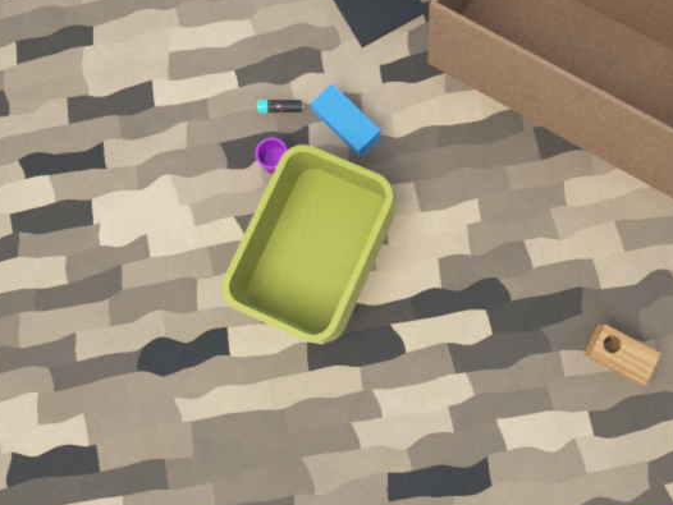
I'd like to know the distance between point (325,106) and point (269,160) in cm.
9.0
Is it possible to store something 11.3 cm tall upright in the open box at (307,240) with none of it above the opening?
No
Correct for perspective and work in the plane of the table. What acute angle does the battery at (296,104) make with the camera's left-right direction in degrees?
2
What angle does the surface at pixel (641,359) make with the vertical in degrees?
90
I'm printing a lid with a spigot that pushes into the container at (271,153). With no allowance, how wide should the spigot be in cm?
3.1
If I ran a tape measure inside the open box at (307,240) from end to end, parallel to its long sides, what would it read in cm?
16.8
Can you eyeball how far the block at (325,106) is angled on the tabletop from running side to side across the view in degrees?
46
